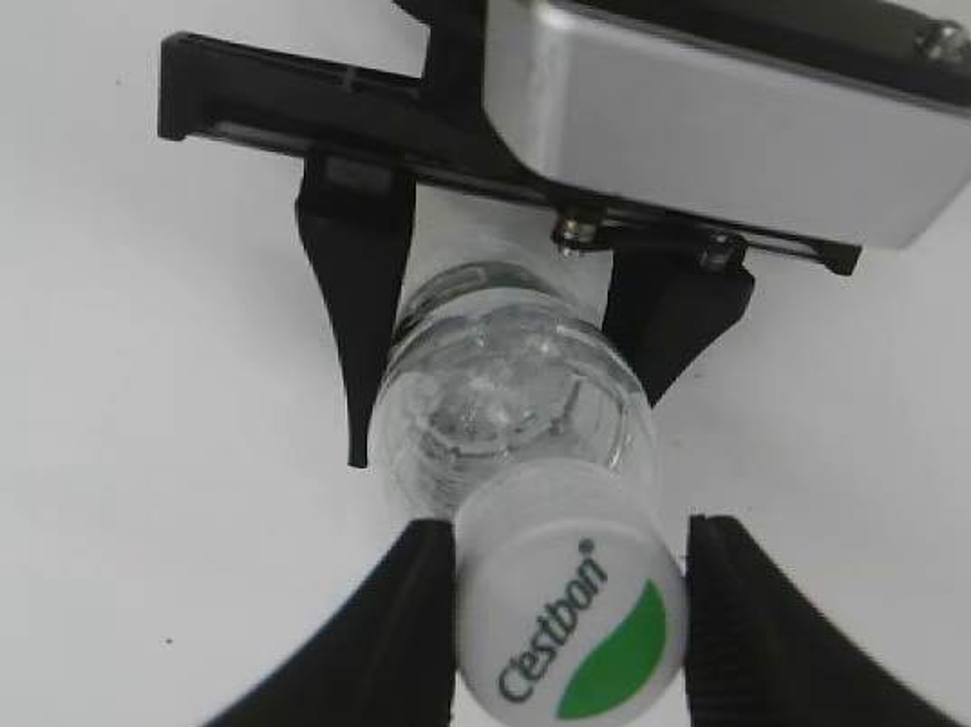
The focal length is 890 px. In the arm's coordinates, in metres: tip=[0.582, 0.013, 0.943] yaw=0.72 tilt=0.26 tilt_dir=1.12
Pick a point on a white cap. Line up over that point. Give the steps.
White cap: at (570, 615)
Going straight down, the gripper lands at: (574, 587)
Gap right in the image ≈ -0.004 m
Gap up in the image ≈ 0.002 m
Image right, in the arm's axes = (cos(yaw), sin(yaw)) = (cos(0.72), sin(0.72)) = (0.752, 0.659)
Image up, in the arm's axes = (-sin(yaw), cos(yaw)) = (-0.659, 0.752)
Move = gap right × image right + gap up × image up = -0.004 × (0.752, 0.659) + 0.002 × (-0.659, 0.752) = (-0.004, -0.001) m
Goal = tip + move = (0.582, 0.013) + (-0.004, -0.001) = (0.578, 0.012) m
Distance to move = √((-0.004)² + (-0.001)²) = 0.004 m
Lined up already (within 0.02 m)? 0.004 < 0.02, so yes
